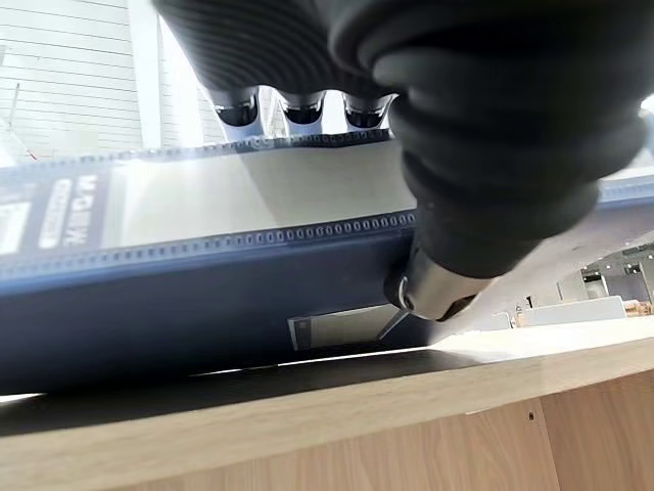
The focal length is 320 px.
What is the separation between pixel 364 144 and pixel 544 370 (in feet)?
0.349

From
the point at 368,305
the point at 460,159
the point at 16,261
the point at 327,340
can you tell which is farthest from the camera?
the point at 327,340

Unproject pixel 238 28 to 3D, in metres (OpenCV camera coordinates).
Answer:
(-0.019, -0.047, 0.064)

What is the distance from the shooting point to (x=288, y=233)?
3.47 inches

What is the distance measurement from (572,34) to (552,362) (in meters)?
0.119

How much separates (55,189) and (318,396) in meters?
0.095

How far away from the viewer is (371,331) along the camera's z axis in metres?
0.158

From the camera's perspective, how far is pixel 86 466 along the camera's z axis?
0.243 feet

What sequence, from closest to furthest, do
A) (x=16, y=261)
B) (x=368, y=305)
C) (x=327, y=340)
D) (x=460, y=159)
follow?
(x=460, y=159)
(x=16, y=261)
(x=368, y=305)
(x=327, y=340)

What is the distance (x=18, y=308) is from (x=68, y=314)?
0.034 feet

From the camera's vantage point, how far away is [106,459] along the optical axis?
7.5 cm

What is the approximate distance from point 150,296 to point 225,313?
0.025 m

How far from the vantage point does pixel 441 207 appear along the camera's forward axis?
0.066 meters

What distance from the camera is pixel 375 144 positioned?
0.358 feet

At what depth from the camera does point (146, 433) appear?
0.260 ft

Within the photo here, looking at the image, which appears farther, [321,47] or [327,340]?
[327,340]

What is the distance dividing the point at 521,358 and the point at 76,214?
0.153 meters

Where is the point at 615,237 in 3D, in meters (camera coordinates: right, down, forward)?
(0.093, -0.008, 0.106)

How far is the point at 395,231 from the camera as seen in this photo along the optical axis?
9.3 cm

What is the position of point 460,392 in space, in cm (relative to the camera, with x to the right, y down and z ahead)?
(4.2, 4.3, 10.6)

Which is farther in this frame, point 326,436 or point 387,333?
point 387,333

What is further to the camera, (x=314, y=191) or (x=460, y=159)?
(x=314, y=191)

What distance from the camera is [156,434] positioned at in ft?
0.261
